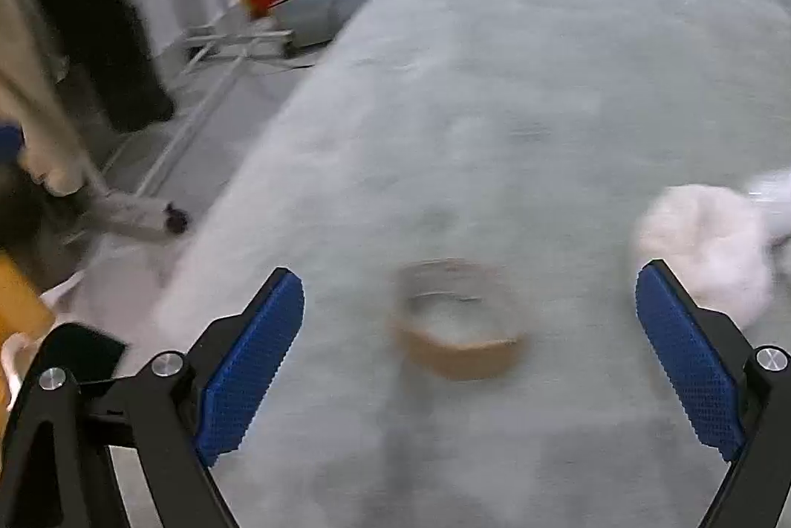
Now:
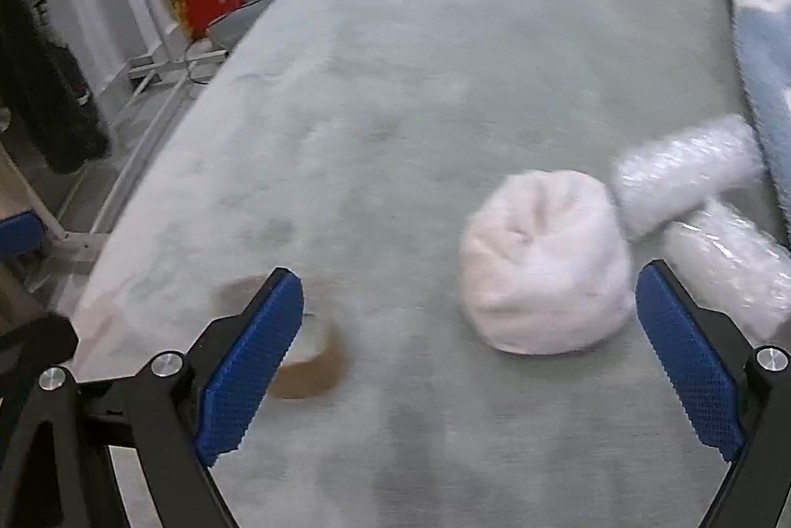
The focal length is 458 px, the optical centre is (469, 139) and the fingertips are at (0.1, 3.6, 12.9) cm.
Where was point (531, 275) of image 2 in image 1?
[707, 271]
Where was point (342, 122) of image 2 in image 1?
[483, 119]
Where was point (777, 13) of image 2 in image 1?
out of view
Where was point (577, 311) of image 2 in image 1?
[737, 301]
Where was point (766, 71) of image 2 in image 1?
out of view
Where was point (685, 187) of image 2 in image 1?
out of view
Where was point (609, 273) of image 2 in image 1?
[757, 273]
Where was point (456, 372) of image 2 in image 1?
[623, 357]
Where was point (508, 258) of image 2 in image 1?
[684, 255]
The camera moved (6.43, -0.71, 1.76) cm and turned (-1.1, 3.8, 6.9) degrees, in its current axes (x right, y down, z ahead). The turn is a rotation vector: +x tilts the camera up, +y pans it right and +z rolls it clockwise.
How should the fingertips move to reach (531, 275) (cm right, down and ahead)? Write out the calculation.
Same point in image 1: (707, 271)
Lens distortion: too large to triangulate
Depth by eye ≈ 13.6 cm
Right of the camera ≈ 1.9 cm
Down from the camera ≈ 4.2 cm
From the fingertips = (right, down, depth) - fingertips = (1.9, 4.2, 13.6) - (0.1, 3.6, 12.9) = (1.8, 0.6, 0.7) cm
Is that point where the fingertips would close? maybe
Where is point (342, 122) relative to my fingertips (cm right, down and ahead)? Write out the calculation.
Same point in image 1: (483, 119)
Lens distortion: small
With the camera's turn undone = (483, 119) rotated by (1.1, -3.8, -6.9) degrees = (450, 110)
Parallax in x = 450 - 342 = 108 px
Pixels from centre = 450 - 469 = -19 px
Depth = (focal length * move right - pixels from centre * move ahead) / parallax = (458 * 6.43 - (-19) * 1.76) / 108 = (2944.94 - (-33.44)) / 108 = 2978.38 / 108 = 27.6 cm
Right of the camera ≈ -7.8 cm
Down from the camera ≈ -1.1 cm
From the fingertips = (right, down, depth) - fingertips = (-7.8, -1.1, 27.6) - (0.1, 3.6, 12.9) = (-7.9, -4.7, 14.7) cm
Is that point where the fingertips would close? no
